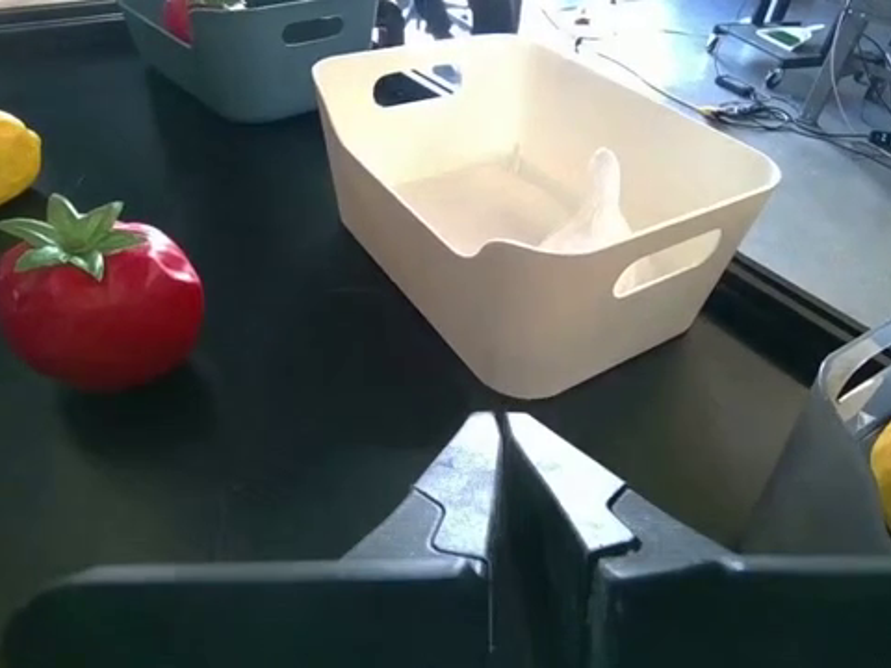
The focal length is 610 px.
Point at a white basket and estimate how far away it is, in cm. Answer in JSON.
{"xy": [455, 166], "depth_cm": 38.4}
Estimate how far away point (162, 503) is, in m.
0.21
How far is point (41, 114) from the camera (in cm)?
41.4
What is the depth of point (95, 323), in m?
0.21
